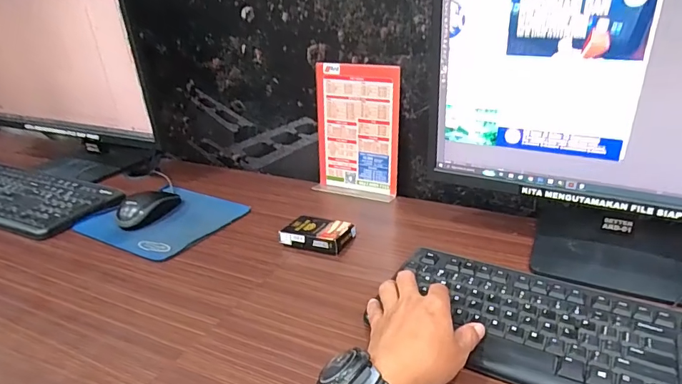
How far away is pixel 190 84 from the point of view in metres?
0.931

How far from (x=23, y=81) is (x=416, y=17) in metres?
0.771

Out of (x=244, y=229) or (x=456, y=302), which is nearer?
(x=456, y=302)

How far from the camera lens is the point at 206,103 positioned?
3.066 feet

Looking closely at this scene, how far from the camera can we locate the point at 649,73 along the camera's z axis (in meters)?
0.432

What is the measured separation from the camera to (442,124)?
1.888 ft

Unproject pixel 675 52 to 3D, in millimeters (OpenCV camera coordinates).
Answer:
(337, -140, 414)

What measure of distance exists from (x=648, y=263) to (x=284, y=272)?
458 millimetres

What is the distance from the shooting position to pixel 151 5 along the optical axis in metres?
0.891

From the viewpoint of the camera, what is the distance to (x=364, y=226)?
2.177ft

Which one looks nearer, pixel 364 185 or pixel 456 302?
pixel 456 302

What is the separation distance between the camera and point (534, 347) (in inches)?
15.28

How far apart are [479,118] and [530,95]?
67mm

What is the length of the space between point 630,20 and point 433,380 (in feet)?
1.327

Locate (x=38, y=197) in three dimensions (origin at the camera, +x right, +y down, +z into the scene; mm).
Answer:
(-510, 11, 800)

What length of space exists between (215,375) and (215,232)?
29.4 centimetres

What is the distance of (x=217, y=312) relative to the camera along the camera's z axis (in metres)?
0.501

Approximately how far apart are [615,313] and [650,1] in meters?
0.313

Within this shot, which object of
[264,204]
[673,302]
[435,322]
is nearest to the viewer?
[435,322]

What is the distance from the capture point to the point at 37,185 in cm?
85.1

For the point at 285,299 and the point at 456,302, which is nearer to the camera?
the point at 456,302

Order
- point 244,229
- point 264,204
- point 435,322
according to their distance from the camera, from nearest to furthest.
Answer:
point 435,322
point 244,229
point 264,204

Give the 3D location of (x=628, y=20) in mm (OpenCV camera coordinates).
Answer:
(294, -175, 428)
